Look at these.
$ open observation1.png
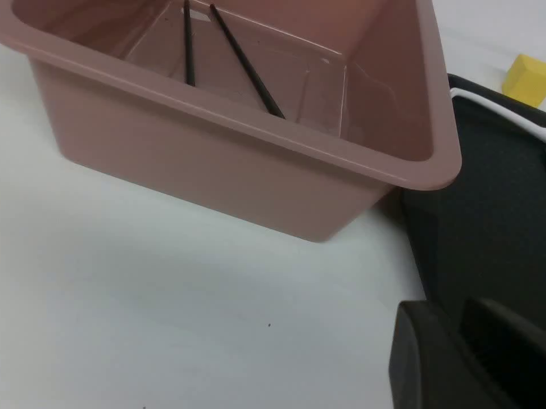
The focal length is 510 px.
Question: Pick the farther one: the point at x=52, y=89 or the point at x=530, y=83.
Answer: point at x=530, y=83

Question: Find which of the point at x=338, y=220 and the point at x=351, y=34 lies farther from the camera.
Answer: point at x=351, y=34

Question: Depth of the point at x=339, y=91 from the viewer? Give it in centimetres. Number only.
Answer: 42.4

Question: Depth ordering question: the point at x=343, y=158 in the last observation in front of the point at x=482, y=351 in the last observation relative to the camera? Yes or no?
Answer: No.

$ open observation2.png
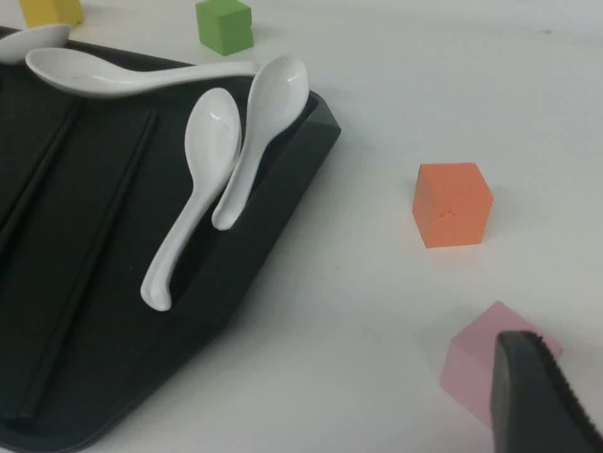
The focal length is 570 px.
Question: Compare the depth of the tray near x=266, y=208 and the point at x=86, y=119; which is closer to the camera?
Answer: tray near x=266, y=208

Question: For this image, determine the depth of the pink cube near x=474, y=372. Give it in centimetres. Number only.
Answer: 24.0

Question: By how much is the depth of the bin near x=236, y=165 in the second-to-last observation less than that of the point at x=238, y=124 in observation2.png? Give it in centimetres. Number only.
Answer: 12.2

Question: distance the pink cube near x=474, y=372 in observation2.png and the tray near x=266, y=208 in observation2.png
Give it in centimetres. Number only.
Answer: 14.4

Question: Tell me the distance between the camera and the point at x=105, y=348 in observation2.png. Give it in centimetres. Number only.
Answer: 28.3

